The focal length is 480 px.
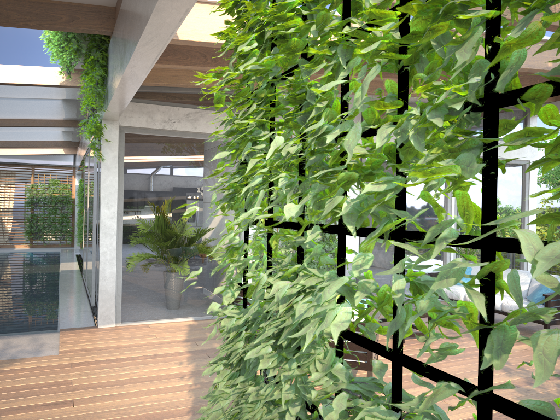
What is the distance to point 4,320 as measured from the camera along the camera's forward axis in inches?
274

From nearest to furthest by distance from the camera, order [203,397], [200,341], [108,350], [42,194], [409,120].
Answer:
[409,120]
[203,397]
[108,350]
[200,341]
[42,194]

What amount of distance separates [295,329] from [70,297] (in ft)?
27.3

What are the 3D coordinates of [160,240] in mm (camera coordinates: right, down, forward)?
(-1645, 418, 6675)

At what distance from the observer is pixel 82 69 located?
737 centimetres

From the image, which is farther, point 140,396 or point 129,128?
point 129,128

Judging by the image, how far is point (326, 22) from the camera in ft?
3.45

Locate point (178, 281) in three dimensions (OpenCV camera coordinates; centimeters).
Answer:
(-143, 100, 678)

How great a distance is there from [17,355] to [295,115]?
5.09 meters

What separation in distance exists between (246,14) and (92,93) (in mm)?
5215

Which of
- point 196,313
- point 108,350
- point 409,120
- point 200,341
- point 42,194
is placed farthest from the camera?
point 42,194

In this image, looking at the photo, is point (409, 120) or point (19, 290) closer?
point (409, 120)

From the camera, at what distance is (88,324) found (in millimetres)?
6595

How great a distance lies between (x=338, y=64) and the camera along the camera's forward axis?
1066 mm

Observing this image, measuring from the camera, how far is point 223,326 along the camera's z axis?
1600 millimetres

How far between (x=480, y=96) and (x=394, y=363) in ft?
1.59

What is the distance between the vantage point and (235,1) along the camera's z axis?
1556mm

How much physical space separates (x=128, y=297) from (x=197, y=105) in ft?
9.24

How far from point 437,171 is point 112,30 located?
5.21m

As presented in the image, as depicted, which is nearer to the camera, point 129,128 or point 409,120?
point 409,120

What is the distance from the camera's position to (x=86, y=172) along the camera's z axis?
33.6 feet

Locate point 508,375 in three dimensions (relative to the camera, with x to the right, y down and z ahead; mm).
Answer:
(2250, 1630, 4778)

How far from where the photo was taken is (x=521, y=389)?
4412 millimetres
